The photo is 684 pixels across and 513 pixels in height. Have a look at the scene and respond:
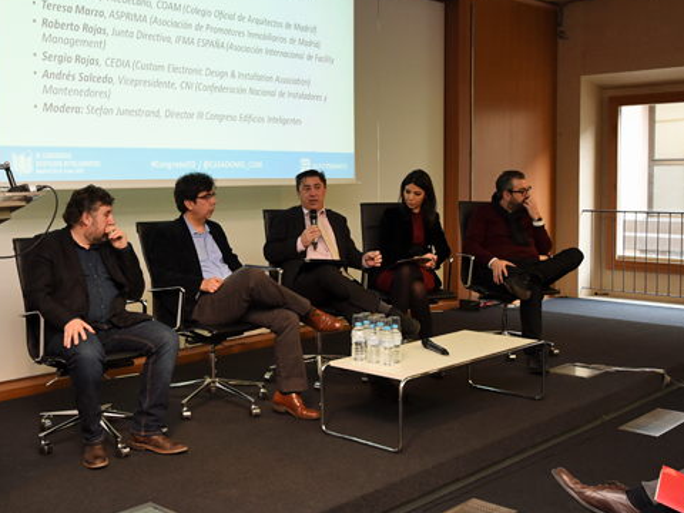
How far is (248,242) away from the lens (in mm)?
5283

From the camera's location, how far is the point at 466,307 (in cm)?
688

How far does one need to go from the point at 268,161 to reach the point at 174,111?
795 mm

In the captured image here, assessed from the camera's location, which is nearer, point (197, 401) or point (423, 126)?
point (197, 401)

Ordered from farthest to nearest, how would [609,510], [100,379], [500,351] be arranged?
[500,351] → [100,379] → [609,510]

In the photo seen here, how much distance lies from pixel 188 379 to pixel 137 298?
109 centimetres

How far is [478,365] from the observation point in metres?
4.90

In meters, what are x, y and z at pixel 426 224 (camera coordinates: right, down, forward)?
(0.51, -0.20, 4.89)

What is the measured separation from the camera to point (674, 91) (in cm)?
819

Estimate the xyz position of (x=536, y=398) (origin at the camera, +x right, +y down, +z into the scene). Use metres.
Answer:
(0.95, 0.70, 4.04)

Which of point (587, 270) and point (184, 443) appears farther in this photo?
point (587, 270)

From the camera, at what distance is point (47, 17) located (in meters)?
3.76

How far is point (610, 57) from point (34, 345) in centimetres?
674

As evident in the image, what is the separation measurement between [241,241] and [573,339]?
2.40 meters

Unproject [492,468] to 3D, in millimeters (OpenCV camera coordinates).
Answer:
(620, 883, 3414)

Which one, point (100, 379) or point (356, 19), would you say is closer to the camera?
point (100, 379)

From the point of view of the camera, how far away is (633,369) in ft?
15.4

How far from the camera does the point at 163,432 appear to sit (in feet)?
10.5

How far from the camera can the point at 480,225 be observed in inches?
198

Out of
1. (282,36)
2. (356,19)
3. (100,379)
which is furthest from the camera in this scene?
(356,19)

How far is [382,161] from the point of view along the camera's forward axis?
20.8ft

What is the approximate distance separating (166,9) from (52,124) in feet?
3.17

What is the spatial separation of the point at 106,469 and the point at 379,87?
4141 millimetres
